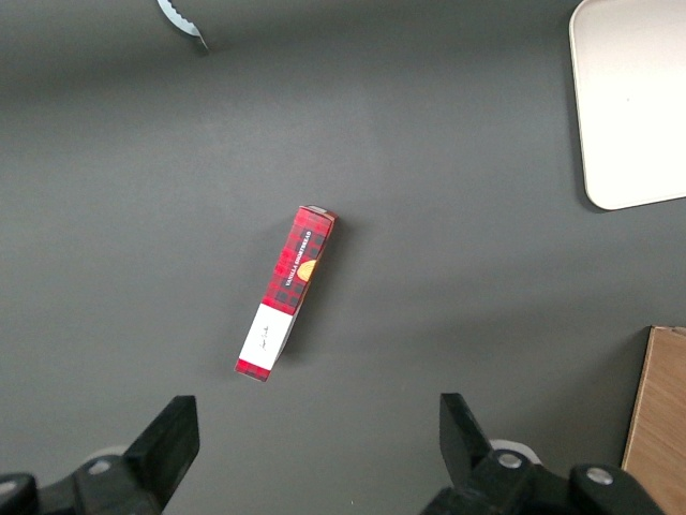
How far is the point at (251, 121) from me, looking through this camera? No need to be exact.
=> 54 cm.
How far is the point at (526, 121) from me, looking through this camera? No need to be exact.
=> 54 cm.
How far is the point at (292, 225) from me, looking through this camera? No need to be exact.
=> 52 cm.
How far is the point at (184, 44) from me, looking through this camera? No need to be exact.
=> 53 cm.
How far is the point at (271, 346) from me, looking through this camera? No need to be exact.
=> 50 cm.
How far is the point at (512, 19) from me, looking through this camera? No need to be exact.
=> 52 cm.
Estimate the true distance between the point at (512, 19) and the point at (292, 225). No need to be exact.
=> 38 cm.
